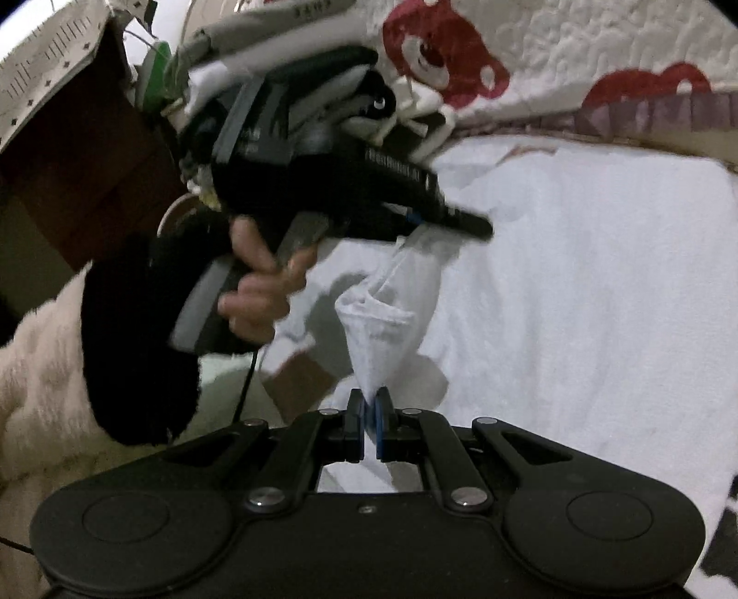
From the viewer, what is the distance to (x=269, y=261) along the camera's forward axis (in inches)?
7.22

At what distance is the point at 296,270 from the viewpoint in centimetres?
19.8

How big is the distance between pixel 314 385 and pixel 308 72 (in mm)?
337

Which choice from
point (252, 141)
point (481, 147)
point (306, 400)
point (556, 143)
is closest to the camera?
point (252, 141)

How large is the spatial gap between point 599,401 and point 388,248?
260mm

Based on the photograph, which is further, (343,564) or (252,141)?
(252,141)

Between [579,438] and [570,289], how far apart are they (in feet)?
0.37

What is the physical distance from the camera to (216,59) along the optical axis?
10.00 inches

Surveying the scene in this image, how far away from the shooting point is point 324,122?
355mm

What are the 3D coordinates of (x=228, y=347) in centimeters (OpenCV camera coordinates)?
(-7.9, 1.6, 18.3)

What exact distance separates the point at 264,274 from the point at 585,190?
0.31 metres

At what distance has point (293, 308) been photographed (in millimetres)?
361

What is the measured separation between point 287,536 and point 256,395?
0.26 meters

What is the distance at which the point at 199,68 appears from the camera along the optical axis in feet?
0.82

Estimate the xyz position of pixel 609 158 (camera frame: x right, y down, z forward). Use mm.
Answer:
(287, -191, 297)

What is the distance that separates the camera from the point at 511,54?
1.112ft

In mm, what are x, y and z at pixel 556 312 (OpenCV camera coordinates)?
(127, -4, 205)

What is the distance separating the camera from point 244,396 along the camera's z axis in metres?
0.29

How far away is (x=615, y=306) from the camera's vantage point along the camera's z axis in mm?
186

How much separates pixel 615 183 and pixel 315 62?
359mm

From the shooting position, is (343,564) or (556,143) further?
(556,143)

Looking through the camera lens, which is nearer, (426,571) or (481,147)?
(426,571)

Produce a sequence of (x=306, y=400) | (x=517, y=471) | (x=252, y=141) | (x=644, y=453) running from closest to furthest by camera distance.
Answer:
1. (x=517, y=471)
2. (x=644, y=453)
3. (x=252, y=141)
4. (x=306, y=400)
